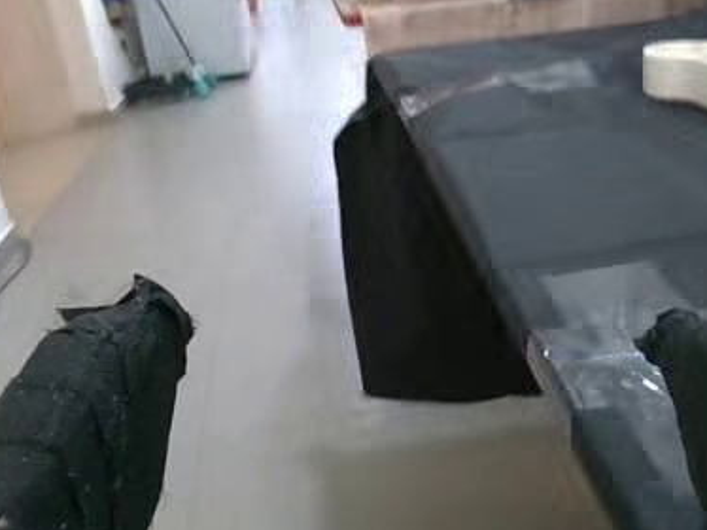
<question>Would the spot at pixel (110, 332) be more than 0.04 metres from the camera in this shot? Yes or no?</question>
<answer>Yes.</answer>
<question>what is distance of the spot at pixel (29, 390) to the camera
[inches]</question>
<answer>3.0 inches.</answer>
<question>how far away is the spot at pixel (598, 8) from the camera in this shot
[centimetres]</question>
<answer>124.5 centimetres.</answer>
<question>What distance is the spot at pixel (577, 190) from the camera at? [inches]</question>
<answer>18.9 inches.</answer>
